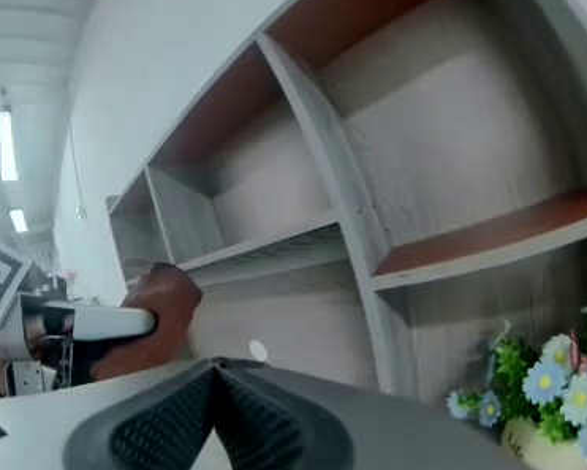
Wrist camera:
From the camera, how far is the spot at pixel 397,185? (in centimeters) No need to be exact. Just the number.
31
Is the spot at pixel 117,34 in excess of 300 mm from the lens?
Yes
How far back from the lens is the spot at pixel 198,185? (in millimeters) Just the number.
476
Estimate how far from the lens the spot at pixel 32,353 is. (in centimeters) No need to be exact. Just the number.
11
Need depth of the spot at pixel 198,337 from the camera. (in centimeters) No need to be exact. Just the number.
61
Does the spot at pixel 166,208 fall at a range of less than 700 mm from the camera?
Yes
